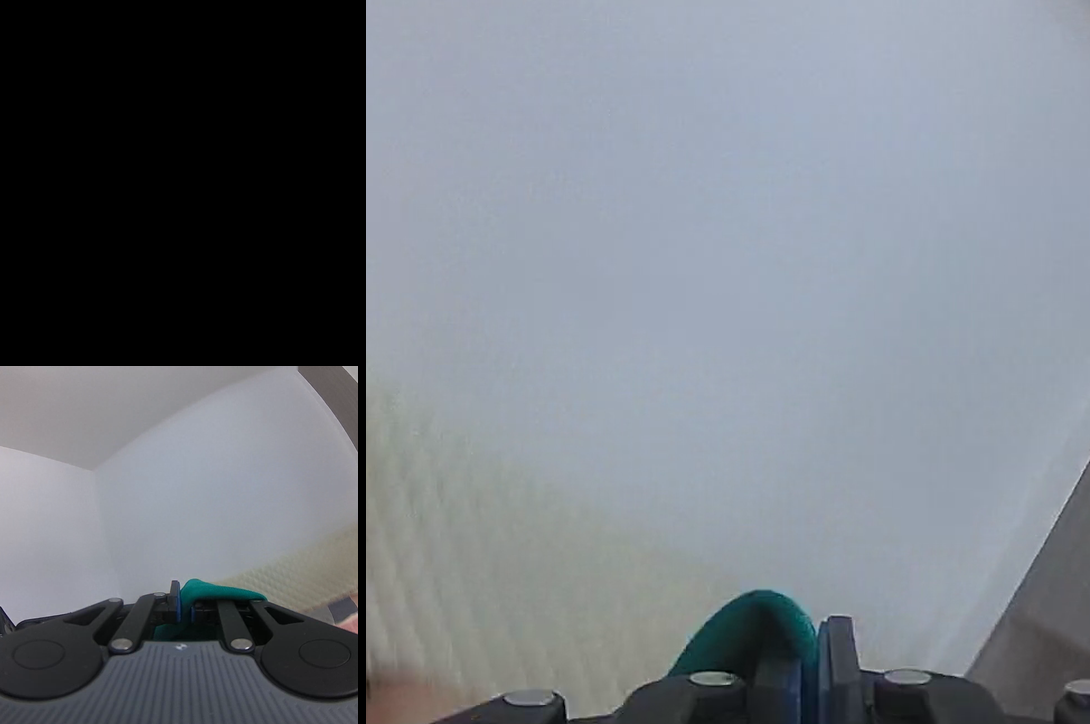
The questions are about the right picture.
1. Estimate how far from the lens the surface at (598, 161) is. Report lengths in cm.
Its depth is about 139.7 cm.
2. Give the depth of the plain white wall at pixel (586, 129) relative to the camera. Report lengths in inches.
Roughly 54.5 in from the viewpoint.
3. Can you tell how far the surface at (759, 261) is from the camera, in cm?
149.4 cm, roughly.
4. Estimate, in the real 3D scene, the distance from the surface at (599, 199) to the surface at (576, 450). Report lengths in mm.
Somewhere around 423 mm.
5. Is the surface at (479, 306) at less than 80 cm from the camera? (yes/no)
no
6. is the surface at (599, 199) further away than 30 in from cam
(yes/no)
yes
